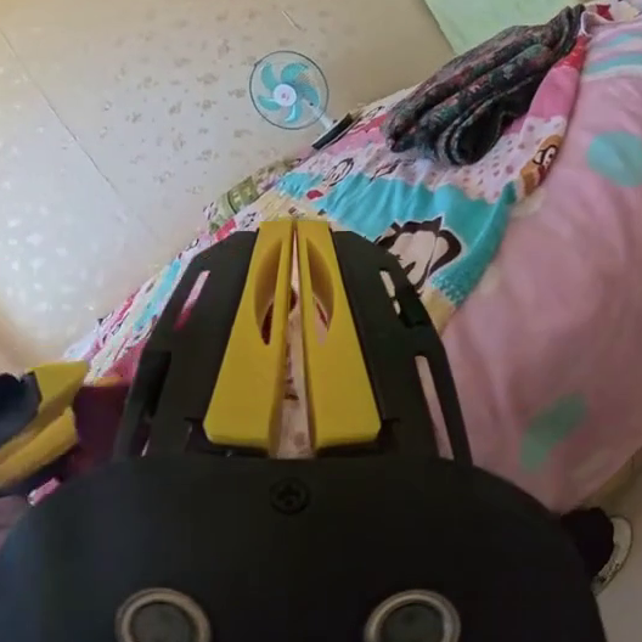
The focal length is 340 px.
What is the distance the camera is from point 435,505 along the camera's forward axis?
5.3 cm

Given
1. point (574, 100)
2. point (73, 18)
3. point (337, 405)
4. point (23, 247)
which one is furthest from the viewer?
point (23, 247)

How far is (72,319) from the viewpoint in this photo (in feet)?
6.445

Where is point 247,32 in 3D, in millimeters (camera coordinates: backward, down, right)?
(-1463, -1654, -414)

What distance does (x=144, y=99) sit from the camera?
1.518 m

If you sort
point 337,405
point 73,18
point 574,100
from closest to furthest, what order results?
point 337,405, point 574,100, point 73,18

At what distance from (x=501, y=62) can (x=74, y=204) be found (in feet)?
7.430

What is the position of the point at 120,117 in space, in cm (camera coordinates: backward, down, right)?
(-153.2, -114.5, -119.4)

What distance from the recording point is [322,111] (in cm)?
148.9

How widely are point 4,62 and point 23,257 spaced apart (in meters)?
1.345

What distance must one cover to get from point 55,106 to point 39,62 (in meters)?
0.341

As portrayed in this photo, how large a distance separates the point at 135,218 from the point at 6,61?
146.9 cm

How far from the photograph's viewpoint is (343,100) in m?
1.749

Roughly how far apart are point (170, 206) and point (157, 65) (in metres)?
0.877

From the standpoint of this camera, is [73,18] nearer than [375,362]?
No

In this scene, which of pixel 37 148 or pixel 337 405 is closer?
pixel 337 405

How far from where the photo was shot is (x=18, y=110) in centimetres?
131.3

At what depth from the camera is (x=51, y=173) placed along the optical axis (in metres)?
1.558

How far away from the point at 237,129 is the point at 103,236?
1.085m

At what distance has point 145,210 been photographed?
71.43 inches

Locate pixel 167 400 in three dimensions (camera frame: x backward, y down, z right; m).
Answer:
(-0.067, 0.018, -0.031)

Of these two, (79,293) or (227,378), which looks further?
(79,293)

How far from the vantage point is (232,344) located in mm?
78
